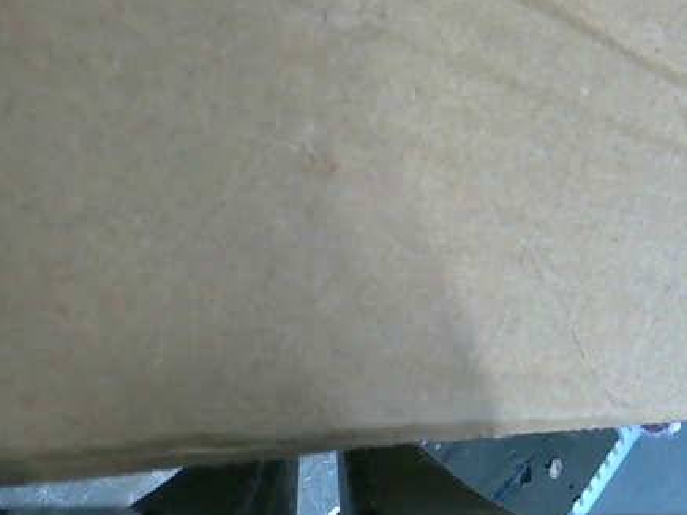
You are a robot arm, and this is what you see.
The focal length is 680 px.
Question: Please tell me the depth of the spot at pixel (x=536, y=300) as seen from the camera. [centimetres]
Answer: 8.3 centimetres.

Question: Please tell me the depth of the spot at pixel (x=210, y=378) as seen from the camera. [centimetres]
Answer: 6.1 centimetres.

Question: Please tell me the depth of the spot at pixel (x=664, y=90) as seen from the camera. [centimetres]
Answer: 9.0 centimetres.

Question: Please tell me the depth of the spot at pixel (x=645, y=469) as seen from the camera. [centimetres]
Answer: 44.2 centimetres.

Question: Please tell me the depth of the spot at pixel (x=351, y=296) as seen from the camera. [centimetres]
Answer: 6.8 centimetres.

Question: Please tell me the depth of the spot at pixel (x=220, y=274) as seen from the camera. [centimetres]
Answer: 6.0 centimetres.

